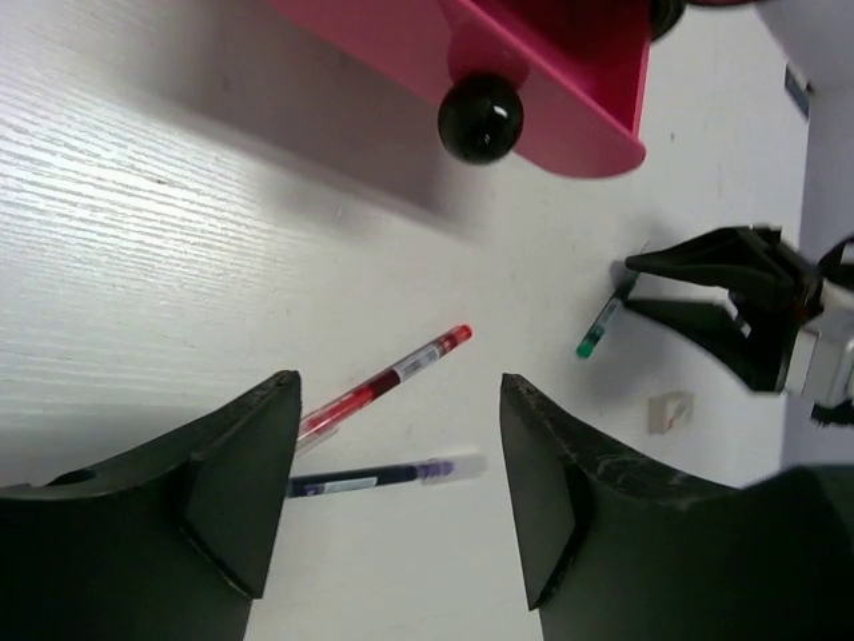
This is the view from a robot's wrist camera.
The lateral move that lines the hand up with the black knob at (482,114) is 2.7 cm to the right.
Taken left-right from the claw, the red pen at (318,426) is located 4.3 cm to the left.
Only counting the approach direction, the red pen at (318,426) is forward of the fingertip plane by 4.1 cm.
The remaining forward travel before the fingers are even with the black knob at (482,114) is 8.7 cm.
